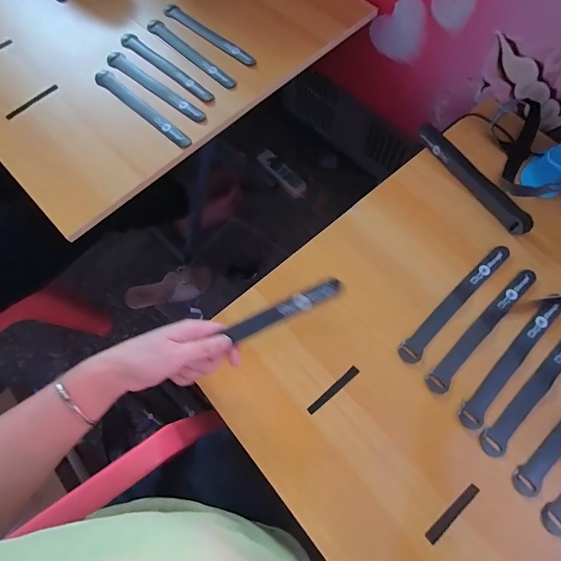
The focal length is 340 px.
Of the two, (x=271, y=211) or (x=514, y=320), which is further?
(x=271, y=211)

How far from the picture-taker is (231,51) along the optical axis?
0.562 metres

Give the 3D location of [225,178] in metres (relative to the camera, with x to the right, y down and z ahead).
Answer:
(-0.147, -0.276, 0.923)

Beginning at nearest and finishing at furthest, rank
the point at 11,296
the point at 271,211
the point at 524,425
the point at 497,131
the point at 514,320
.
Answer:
1. the point at 524,425
2. the point at 514,320
3. the point at 497,131
4. the point at 11,296
5. the point at 271,211

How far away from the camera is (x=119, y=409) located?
2.832 ft

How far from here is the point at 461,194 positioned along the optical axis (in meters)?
0.478

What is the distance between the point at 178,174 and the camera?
27.25 inches

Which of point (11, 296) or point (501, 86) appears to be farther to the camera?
point (11, 296)

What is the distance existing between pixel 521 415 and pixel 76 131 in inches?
27.47

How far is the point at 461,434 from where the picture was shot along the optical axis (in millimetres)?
370

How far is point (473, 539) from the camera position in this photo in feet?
1.107

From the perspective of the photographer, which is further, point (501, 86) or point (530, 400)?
point (501, 86)

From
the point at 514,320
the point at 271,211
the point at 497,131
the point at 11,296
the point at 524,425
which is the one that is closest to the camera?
the point at 524,425

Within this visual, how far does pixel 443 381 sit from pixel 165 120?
499 mm

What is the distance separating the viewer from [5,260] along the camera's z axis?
1.922 feet

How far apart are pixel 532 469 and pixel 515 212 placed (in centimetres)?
30.0

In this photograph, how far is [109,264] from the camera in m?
0.907

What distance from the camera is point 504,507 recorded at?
0.344 meters

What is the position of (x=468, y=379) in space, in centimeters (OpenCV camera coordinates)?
(21.2, 11.2, 38.6)

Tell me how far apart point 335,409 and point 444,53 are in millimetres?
612

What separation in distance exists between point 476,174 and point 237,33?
54.5 cm

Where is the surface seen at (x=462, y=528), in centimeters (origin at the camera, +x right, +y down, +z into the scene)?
(18.2, 24.8, 34.2)

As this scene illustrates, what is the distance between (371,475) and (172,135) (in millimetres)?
490
